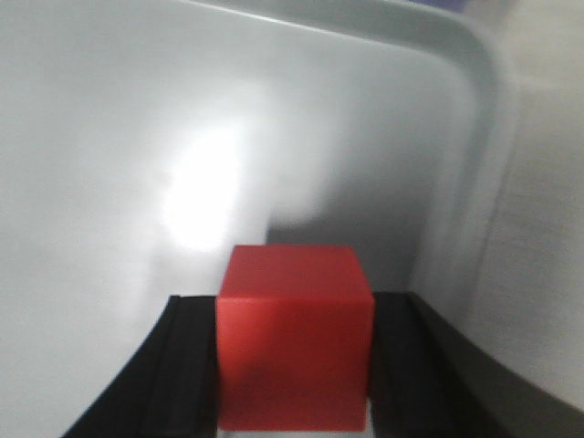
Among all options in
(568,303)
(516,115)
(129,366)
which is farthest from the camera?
(568,303)

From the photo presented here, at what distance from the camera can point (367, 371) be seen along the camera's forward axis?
105mm

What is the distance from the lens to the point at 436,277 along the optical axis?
182mm

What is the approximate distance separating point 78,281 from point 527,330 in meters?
0.186

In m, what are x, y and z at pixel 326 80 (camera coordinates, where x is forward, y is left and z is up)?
(0.180, -0.013, 0.049)

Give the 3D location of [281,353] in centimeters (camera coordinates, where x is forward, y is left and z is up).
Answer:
(10.1, 0.2, -3.3)

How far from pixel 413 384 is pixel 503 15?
6.03 inches

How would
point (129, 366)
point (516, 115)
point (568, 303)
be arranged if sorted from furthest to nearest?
point (568, 303) > point (516, 115) > point (129, 366)

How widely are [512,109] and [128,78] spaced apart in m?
0.148

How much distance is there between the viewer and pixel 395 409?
0.300 feet

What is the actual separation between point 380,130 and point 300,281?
0.093 m

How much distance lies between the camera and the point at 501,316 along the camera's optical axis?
189 millimetres

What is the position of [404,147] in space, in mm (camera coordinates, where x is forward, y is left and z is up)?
(181, -45, 23)

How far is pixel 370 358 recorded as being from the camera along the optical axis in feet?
0.346

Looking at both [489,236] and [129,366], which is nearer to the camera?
[129,366]

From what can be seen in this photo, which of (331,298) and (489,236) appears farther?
(489,236)

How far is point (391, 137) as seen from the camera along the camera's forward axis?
0.181 m

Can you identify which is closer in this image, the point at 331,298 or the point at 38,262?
the point at 331,298

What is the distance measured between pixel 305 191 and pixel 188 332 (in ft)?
0.311

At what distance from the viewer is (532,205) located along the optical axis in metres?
0.186

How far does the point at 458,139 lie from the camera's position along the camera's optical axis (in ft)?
0.590

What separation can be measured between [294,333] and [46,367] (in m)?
0.143

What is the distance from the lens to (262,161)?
183 millimetres
